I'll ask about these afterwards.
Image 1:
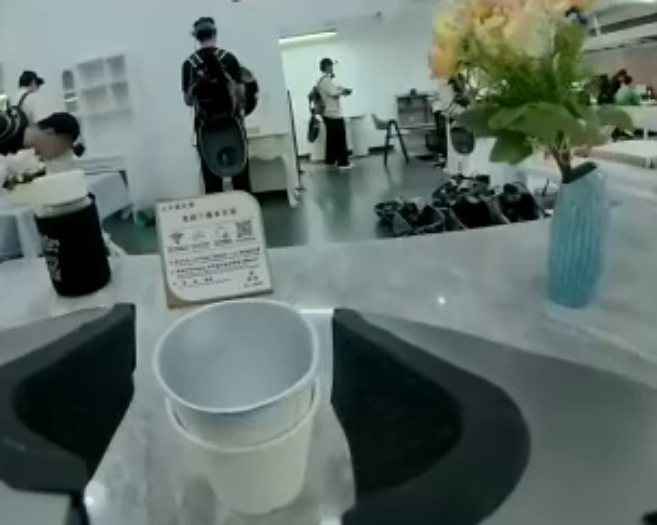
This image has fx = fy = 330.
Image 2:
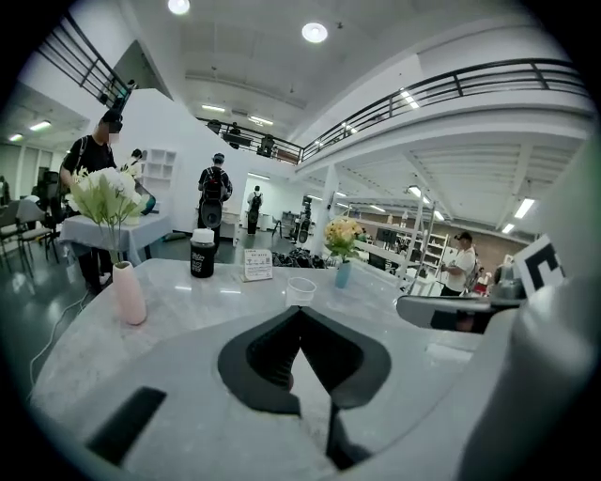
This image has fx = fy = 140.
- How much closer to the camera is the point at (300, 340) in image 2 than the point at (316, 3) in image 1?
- 3.66 meters
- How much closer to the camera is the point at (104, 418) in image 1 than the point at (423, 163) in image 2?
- 2.14 meters
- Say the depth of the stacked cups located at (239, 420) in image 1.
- about 0.12 meters
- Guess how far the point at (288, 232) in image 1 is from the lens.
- about 2.56 meters
